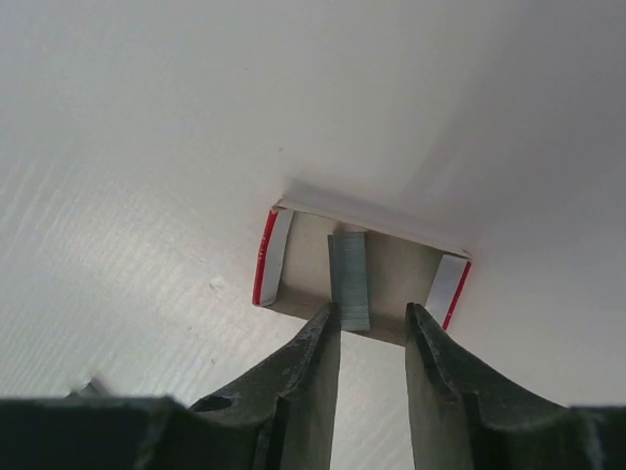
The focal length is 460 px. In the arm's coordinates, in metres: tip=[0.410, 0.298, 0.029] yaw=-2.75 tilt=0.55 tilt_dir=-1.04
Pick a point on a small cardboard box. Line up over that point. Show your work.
Small cardboard box: pixel (418, 268)
Going straight down, the gripper lands at: (375, 292)
Gap right in the picture ≈ 0.015 m
Gap up in the picture ≈ 0.009 m
Picture right, in the arm's axes = (cos(yaw), sin(yaw)) = (cos(-2.75), sin(-2.75)) = (-0.924, -0.382)
Picture up, in the arm's axes = (-sin(yaw), cos(yaw)) = (0.382, -0.924)
Move = gap right * picture right + gap up * picture up = 0.015 * (-0.924, -0.382) + 0.009 * (0.382, -0.924) = (-0.010, -0.014) m
Target = tip + move = (0.410, 0.298) + (-0.010, -0.014) = (0.400, 0.284) m
Distance to move = sqrt((-0.010)^2 + (-0.014)^2) = 0.017 m
Lined up already (within 0.02 m)? 0.017 < 0.02, so yes
